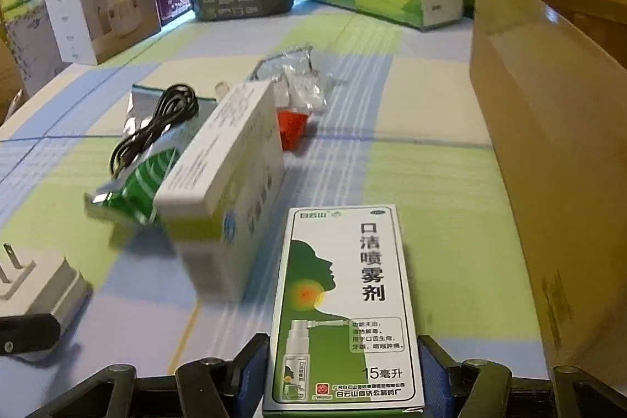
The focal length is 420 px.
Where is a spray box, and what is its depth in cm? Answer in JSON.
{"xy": [344, 379], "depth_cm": 12.5}
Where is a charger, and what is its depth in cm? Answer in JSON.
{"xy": [38, 282], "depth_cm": 17.7}
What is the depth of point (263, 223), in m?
0.240
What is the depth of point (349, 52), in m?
0.439
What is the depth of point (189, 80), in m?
0.414
